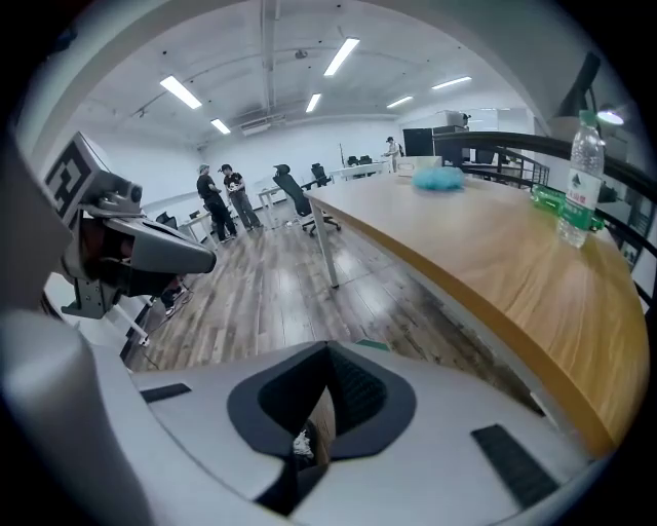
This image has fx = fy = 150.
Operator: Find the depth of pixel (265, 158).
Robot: 445 cm.
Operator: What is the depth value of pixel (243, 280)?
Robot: 160 cm.
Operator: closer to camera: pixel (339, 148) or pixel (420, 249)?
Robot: Pixel (420, 249).
